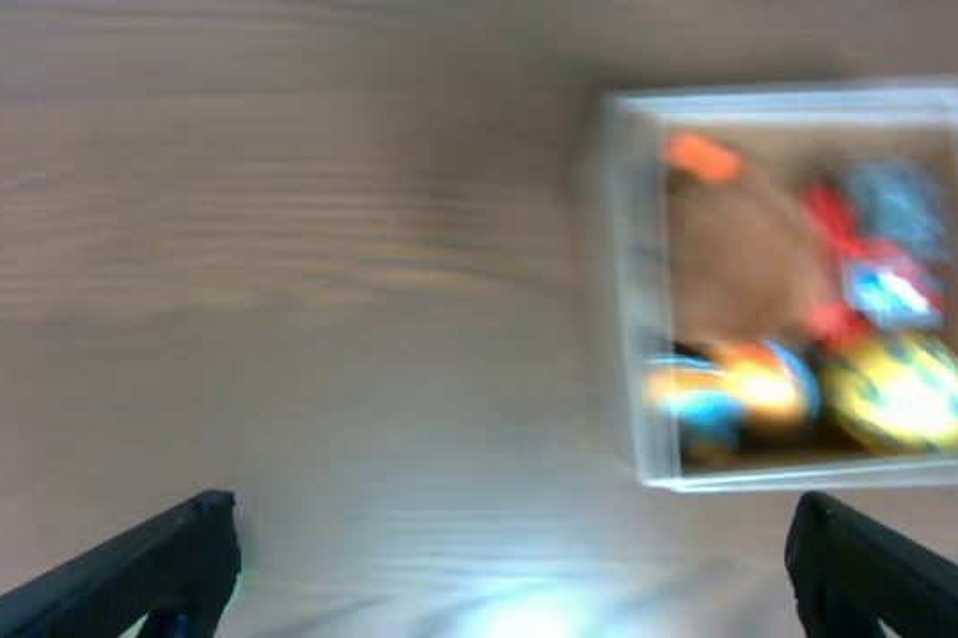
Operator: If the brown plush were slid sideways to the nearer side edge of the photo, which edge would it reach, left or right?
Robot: right
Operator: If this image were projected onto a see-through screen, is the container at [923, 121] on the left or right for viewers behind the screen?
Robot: left
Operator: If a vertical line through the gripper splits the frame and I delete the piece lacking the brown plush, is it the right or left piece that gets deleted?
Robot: left
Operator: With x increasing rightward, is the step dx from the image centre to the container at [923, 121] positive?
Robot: yes
